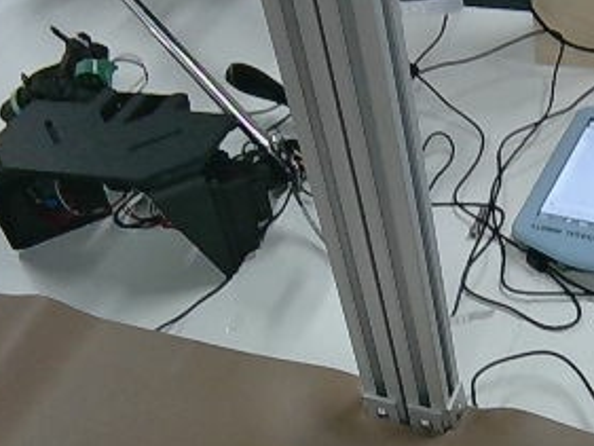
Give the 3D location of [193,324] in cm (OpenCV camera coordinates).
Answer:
(-9.9, 9.9, 96.1)

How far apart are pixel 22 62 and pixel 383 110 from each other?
3.384 ft

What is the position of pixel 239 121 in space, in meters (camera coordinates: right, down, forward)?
(-0.059, -0.107, 1.058)

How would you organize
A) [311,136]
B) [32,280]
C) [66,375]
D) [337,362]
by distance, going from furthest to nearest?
[32,280] > [337,362] > [66,375] > [311,136]

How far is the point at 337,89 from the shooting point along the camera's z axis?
0.504 meters

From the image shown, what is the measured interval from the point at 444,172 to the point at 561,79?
203 mm

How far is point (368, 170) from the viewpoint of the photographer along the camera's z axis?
1.743 feet

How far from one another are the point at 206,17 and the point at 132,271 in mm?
500

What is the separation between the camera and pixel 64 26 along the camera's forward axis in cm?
148.3

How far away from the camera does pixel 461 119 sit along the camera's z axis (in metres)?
1.119

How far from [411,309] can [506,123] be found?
0.551 metres

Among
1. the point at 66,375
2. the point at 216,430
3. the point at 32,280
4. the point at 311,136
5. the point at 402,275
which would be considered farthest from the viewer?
the point at 32,280

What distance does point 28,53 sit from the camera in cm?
144.4

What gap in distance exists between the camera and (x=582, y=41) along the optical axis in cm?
112.5

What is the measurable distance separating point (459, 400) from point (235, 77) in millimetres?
603

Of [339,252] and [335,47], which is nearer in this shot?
[335,47]

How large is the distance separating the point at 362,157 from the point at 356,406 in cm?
24.1

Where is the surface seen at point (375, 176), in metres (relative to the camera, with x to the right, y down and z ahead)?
(0.043, -0.025, 0.533)

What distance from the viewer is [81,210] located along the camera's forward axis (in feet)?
3.578

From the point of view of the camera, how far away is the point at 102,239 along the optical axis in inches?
42.98

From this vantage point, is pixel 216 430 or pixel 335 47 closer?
pixel 335 47

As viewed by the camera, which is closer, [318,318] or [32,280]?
[318,318]

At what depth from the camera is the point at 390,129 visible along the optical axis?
19.90 inches
